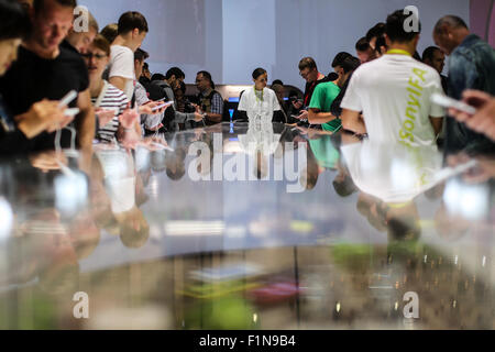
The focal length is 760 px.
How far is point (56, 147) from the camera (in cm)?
415.6
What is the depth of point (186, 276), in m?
2.706
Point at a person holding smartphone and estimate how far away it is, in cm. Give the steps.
Pixel: (103, 91)
Endpoints: (96, 36), (112, 141)
Size in pixels = √((112 − 96)² + (141 − 36)²) = 106 px
Physical size ≈ 65.0 cm
Distance = focal length × physical size / size in pixels = 760 × 65.0 / 106 = 466.0 cm
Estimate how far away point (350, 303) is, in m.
2.591
